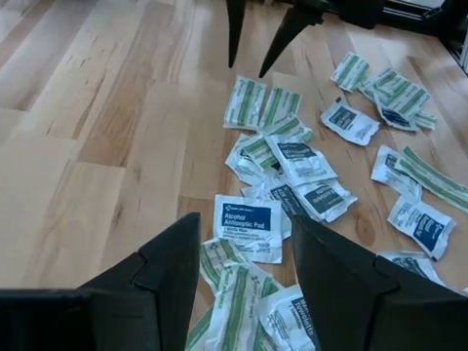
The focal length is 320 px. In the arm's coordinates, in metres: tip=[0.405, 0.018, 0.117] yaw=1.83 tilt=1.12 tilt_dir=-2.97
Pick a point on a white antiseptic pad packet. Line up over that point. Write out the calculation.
White antiseptic pad packet: at (422, 223)
Spot straight below the gripper: (207, 331)
Error right in the image ≈ 0.184 m
Error up in the image ≈ 0.098 m
Image right, in the arm's axes = (cos(yaw), sin(yaw)) = (cos(1.83), sin(1.83)) = (-0.256, 0.967)
Image up, in the arm's axes = (-sin(yaw), cos(yaw)) = (-0.967, -0.256)
Move = error right × image right + error up × image up = 0.184 × (-0.256, 0.967) + 0.098 × (-0.967, -0.256) = (-0.142, 0.153) m
Goal = tip + move = (0.405, 0.018) + (-0.142, 0.153) = (0.263, 0.171) m
Distance to move = √((-0.142)² + 0.153²) = 0.209 m
Lined up before moving (within 0.02 m)? 0.209 ≥ 0.02, so no
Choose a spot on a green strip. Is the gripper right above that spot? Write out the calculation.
Green strip: at (234, 321)
Spot straight below the gripper: (207, 331)
Error right in the image ≈ 0.016 m
Error up in the image ≈ 0.006 m
Image right, in the arm's axes = (cos(yaw), sin(yaw)) = (cos(1.83), sin(1.83)) = (-0.256, 0.967)
Image up, in the arm's axes = (-sin(yaw), cos(yaw)) = (-0.967, -0.256)
Move = error right × image right + error up × image up = 0.016 × (-0.256, 0.967) + 0.006 × (-0.967, -0.256) = (-0.010, 0.014) m
Goal = tip + move = (0.405, 0.018) + (-0.010, 0.014) = (0.395, 0.032) m
Distance to move = √((-0.010)² + 0.014²) = 0.017 m
Lined up (within 0.02 m)? 0.017 < 0.02, so yes
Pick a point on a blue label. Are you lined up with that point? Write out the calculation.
Blue label: at (250, 217)
Spot straight below the gripper: (207, 331)
Error right in the image ≈ 0.029 m
Error up in the image ≈ 0.082 m
Image right, in the arm's axes = (cos(yaw), sin(yaw)) = (cos(1.83), sin(1.83)) = (-0.256, 0.967)
Image up, in the arm's axes = (-sin(yaw), cos(yaw)) = (-0.967, -0.256)
Move = error right × image right + error up × image up = 0.029 × (-0.256, 0.967) + 0.082 × (-0.967, -0.256) = (-0.087, 0.007) m
Goal = tip + move = (0.405, 0.018) + (-0.087, 0.007) = (0.318, 0.025) m
Distance to move = √((-0.087)² + 0.007²) = 0.087 m
Lined up (within 0.02 m)? 0.087 ≥ 0.02, so no
